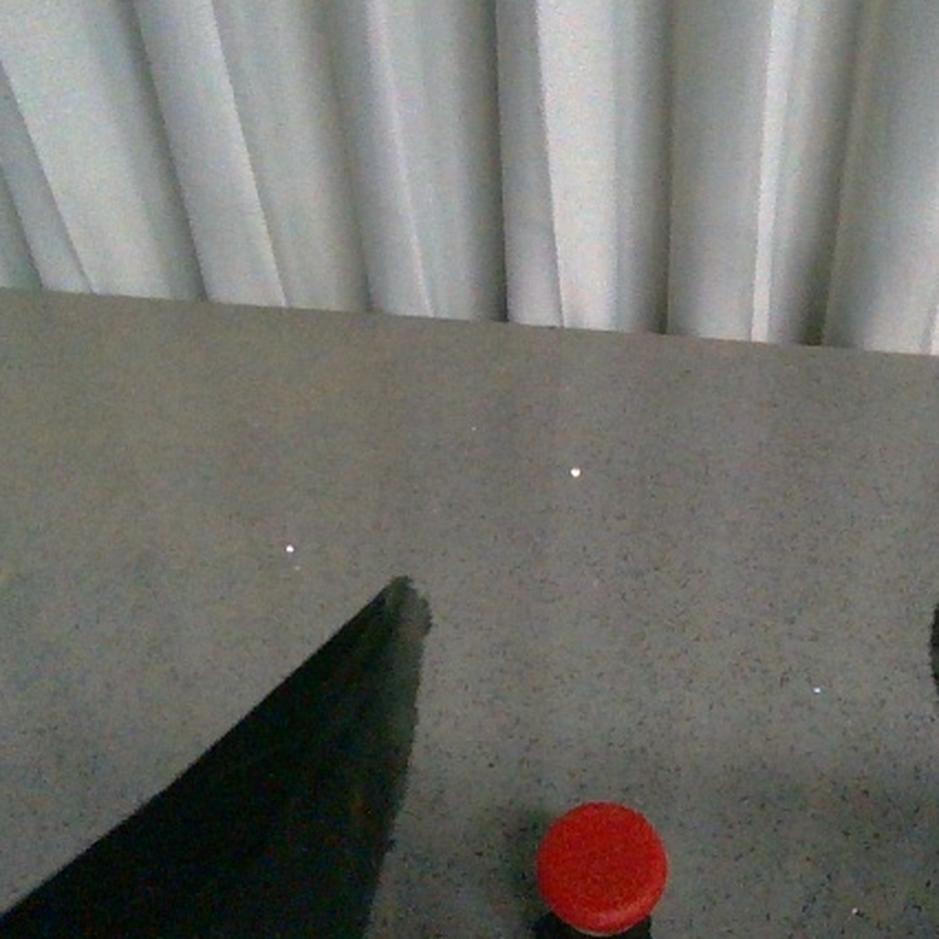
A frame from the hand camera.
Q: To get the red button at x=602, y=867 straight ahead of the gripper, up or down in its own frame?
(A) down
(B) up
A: A
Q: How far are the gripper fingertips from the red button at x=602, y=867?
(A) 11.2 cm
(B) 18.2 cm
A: B
